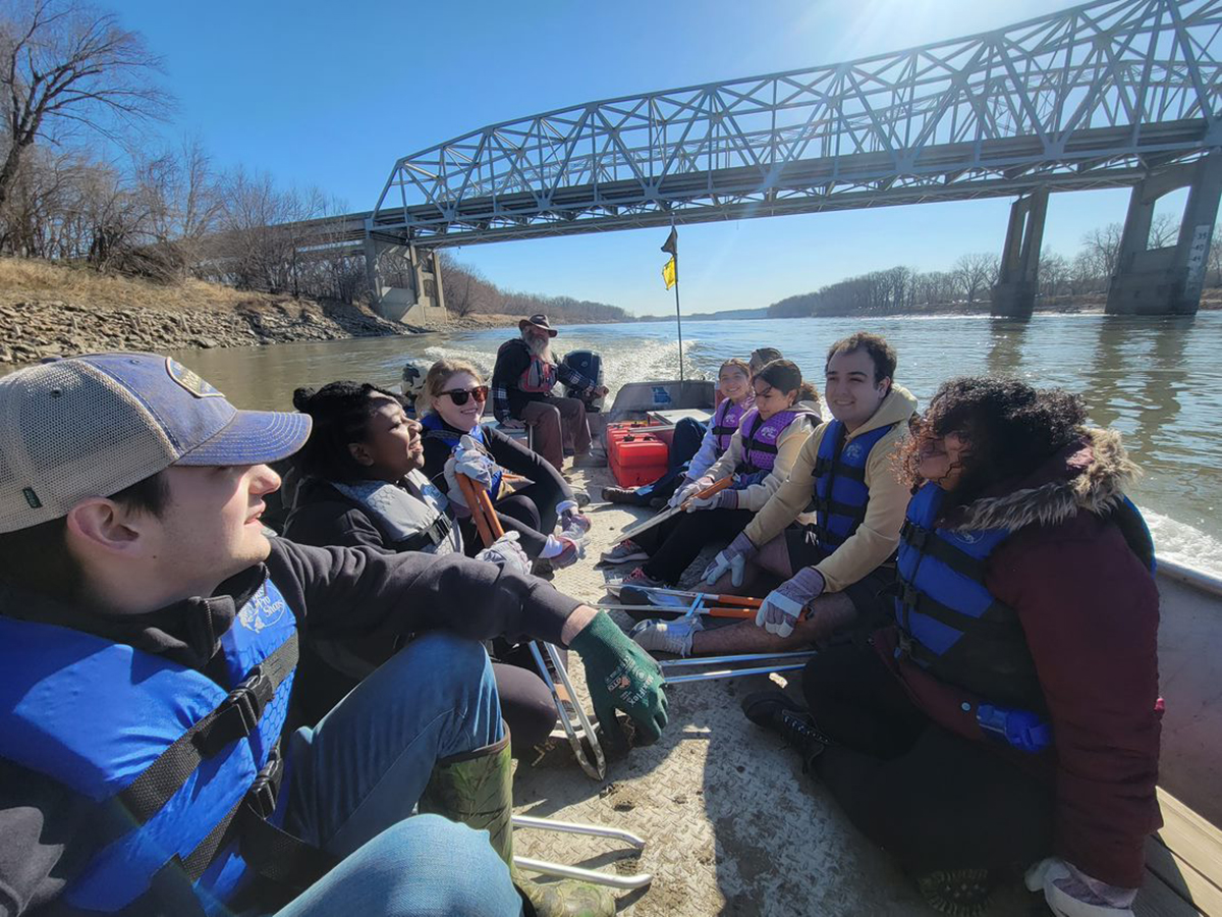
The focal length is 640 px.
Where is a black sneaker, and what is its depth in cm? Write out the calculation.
Location: (787, 722)
Edge pixels: (752, 692), (823, 751)
Apparent size = sqrt((823 - 752)**2 + (751 - 692)**2) = 92 px
True size ~ 18.4 cm
Distance from the camera = focal length * true size / apparent size = 640 * 18.4 / 92 = 128.0 cm
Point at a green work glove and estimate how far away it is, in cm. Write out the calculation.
Location: (621, 680)
Edge pixels: (591, 622), (653, 741)
Apparent size = sqrt((653 - 591)**2 + (741 - 622)**2) = 134 px
True size ~ 21.2 cm
Distance from the camera = focal length * true size / apparent size = 640 * 21.2 / 134 = 101.3 cm
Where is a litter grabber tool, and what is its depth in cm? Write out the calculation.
Location: (543, 650)
Edge pixels: (462, 475), (601, 777)
Apparent size = sqrt((601 - 462)**2 + (777 - 475)**2) = 332 px
True size ~ 73.2 cm
Distance from the camera = focal length * true size / apparent size = 640 * 73.2 / 332 = 141.1 cm
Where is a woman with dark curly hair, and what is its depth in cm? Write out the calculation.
Location: (387, 520)
Edge pixels: (318, 391), (515, 751)
Apparent size = sqrt((515 - 318)**2 + (751 - 391)**2) = 410 px
True size ~ 81.1 cm
Distance from the camera = focal length * true size / apparent size = 640 * 81.1 / 410 = 126.6 cm
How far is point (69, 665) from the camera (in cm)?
64.4
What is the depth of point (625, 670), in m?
1.011
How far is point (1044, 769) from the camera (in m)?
0.987
